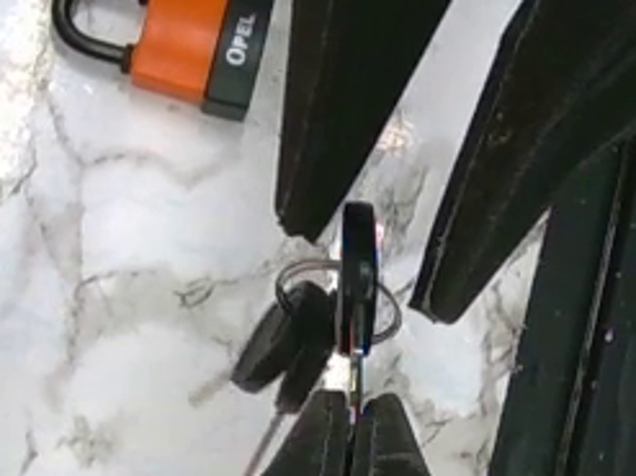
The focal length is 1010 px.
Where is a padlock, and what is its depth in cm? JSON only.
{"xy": [196, 52], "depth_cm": 34.3}
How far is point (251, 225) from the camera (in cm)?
36.2
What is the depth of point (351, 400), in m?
0.146
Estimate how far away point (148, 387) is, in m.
0.340
